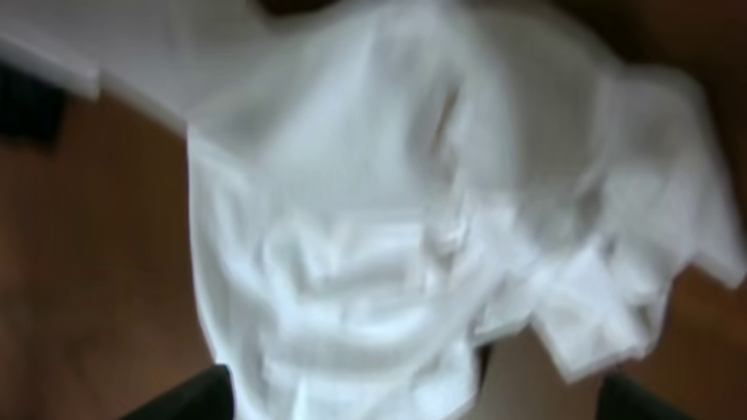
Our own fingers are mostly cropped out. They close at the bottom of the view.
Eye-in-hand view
Q: Would the gripper have to move left or right to meet the cloth at (x=460, y=187)?
[A] right
[B] left
A: [A]
Q: From the tips of the fingers, how far forward along the approach axis is the cloth at (x=460, y=187)?
[A] 19 centimetres
[B] 9 centimetres
[C] 39 centimetres
A: [A]
